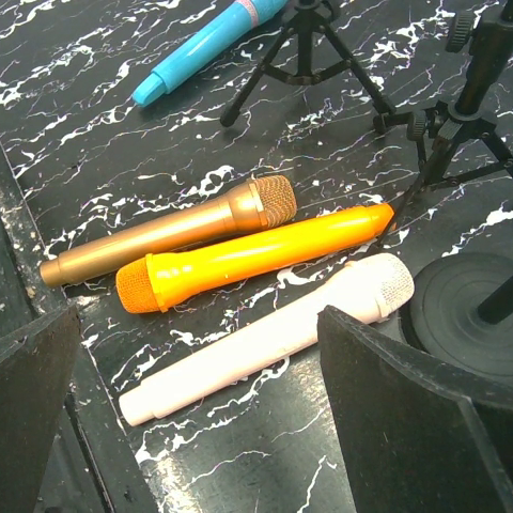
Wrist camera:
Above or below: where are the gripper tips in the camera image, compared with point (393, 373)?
above
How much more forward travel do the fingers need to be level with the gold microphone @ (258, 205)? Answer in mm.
approx. 178 millimetres
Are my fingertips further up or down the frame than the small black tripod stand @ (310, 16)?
down
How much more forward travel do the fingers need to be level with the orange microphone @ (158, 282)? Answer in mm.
approx. 118 millimetres
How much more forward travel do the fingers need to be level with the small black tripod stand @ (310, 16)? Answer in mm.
approx. 316 millimetres
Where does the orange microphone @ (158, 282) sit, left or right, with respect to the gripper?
left
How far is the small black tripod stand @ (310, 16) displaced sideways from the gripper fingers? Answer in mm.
right by 97 millimetres
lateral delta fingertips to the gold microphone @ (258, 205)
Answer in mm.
right by 49 millimetres
